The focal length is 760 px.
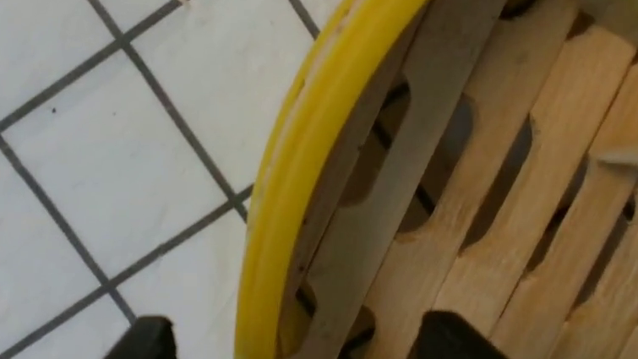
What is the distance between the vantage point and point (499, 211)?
0.559 ft

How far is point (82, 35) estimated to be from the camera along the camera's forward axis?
7.24 inches

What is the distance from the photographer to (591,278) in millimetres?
174

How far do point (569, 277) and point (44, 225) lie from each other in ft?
0.416

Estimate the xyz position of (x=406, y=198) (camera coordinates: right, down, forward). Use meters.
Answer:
(0.019, 0.004, 0.170)

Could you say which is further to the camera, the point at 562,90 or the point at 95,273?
the point at 95,273

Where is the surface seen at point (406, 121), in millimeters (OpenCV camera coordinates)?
(19, -12, 165)

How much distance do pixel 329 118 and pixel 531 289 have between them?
0.072 meters

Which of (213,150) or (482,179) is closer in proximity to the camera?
(482,179)

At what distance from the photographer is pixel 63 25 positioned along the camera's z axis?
0.602 ft

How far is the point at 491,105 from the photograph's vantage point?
16.5 cm

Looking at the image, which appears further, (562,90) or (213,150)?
(213,150)

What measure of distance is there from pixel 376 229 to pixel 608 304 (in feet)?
0.177

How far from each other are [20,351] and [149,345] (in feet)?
0.373

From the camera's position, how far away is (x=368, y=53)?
126mm

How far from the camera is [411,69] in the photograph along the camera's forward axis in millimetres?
162

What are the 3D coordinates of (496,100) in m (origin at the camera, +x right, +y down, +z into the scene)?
(0.037, -0.017, 0.165)

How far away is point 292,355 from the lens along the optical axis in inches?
6.77

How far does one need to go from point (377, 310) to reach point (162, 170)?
0.207 ft

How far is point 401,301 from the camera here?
174 millimetres
